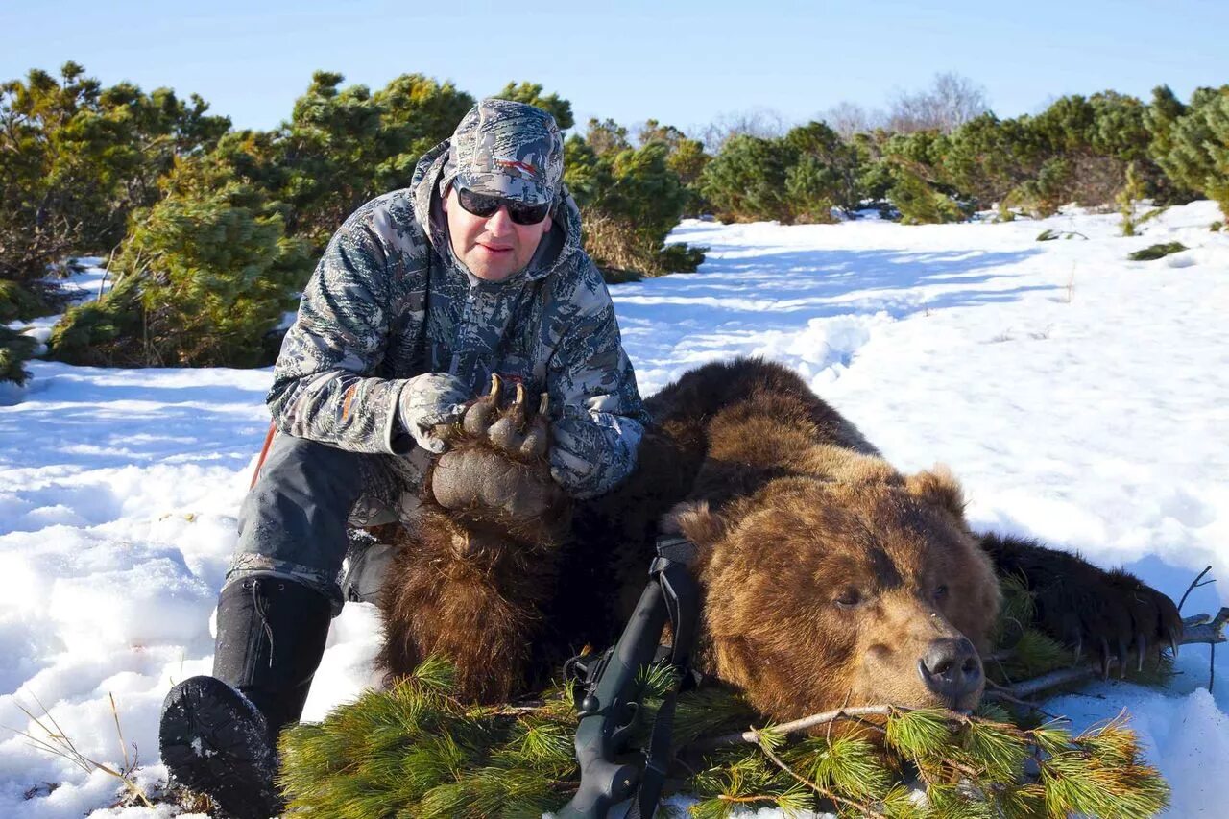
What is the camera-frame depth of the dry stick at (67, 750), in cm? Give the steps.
Opposite edges: (18, 730), (152, 808)
Physical size parallel to the image plane ≈ 38.5 cm
Apparent size = √((152 − 18)² + (808 − 730)²) = 155 px
Focal length ≈ 1000 px
Distance = focal length × physical size ÷ apparent size = 1000 × 38.5 ÷ 155 = 248.4 cm
